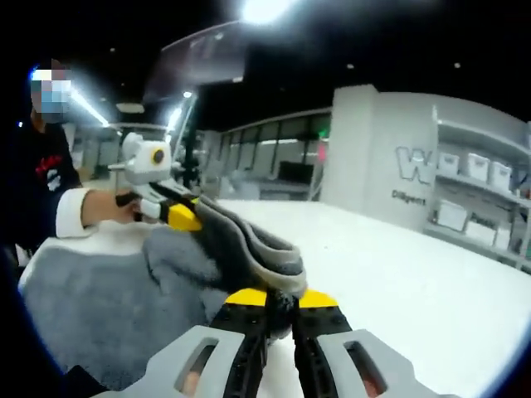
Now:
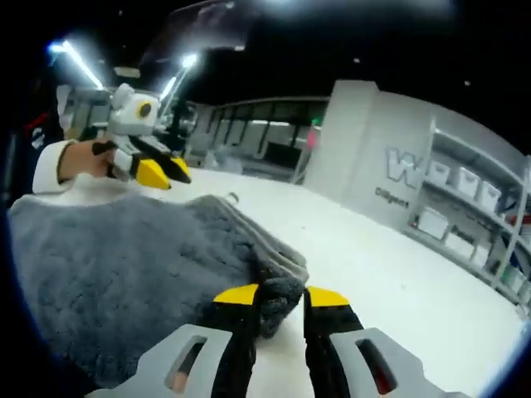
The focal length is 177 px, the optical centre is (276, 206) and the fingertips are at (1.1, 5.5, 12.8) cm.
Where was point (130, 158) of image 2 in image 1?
[158, 206]
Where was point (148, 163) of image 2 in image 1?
[178, 209]
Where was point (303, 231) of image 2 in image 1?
[326, 250]
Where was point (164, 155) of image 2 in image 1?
[185, 198]
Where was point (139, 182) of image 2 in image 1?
[172, 226]
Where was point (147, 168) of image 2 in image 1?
[178, 214]
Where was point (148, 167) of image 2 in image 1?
[178, 213]
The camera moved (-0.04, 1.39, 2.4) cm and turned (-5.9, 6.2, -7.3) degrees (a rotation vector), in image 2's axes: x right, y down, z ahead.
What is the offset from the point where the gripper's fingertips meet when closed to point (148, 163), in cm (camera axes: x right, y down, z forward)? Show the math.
In image 1: (178, 209)
Lens distortion: too large to triangulate
Depth by eye ≈ 15.9 cm
Right of the camera ≈ -14.6 cm
Down from the camera ≈ -4.8 cm
Offset = (right, down, depth) - fingertips = (-14.6, -4.8, 15.9) - (1.1, 5.5, 12.8) = (-15.7, -10.3, 3.1) cm
Would closing now pinch that exact spot? no
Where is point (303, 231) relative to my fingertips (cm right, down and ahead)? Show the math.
In image 1: (326, 250)
Lens distortion: small
Without the rotation = (326, 250) rotated by (5.9, -6.2, 7.3) degrees = (301, 235)
Parallax in y = 235 - 231 = 4 px, too small to triangulate
Depth by eye ≈ 34.3 cm
Right of the camera ≈ 5.3 cm
Down from the camera ≈ 5.1 cm
Offset = (right, down, depth) - fingertips = (5.3, 5.1, 34.3) - (1.1, 5.5, 12.8) = (4.2, -0.4, 21.5) cm
Would closing now pinch that exact spot? no
